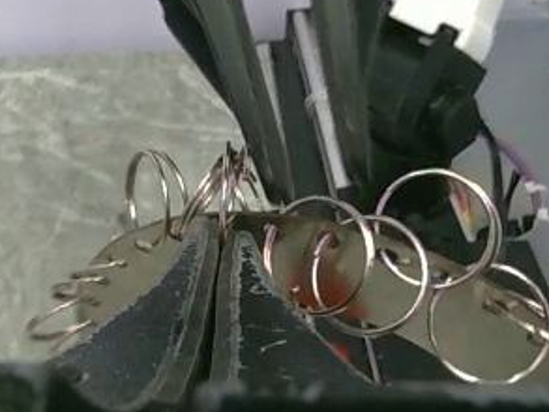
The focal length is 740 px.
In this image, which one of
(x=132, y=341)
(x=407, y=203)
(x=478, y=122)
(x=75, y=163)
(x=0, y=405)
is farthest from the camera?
(x=75, y=163)

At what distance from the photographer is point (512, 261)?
1.666ft

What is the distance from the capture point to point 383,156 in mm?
480

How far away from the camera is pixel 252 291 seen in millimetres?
108

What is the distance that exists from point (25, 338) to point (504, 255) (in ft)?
1.059

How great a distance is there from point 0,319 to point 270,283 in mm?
407

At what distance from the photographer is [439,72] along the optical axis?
0.429 meters

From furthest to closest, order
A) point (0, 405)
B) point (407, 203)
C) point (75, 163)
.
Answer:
1. point (75, 163)
2. point (407, 203)
3. point (0, 405)

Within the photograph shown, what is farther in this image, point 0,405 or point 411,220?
point 411,220

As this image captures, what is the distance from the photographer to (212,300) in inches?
4.17

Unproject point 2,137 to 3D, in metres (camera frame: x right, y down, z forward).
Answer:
(-0.229, -0.058, 0.608)

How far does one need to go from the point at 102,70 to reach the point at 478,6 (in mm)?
383

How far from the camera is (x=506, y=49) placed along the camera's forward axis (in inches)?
27.79

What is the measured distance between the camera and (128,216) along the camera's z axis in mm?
530

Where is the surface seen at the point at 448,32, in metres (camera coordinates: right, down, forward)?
(0.102, -0.102, 0.426)

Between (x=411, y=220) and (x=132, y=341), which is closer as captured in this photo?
(x=132, y=341)

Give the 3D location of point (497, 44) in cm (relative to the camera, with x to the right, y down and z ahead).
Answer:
(21.7, -15.9, 71.2)

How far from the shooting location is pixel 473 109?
0.452 meters

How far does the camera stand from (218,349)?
0.088m

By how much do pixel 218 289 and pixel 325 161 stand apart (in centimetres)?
48.5

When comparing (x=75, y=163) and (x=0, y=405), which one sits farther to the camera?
(x=75, y=163)

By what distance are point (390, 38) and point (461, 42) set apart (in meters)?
0.044

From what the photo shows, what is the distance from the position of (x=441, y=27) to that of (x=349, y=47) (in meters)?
0.309
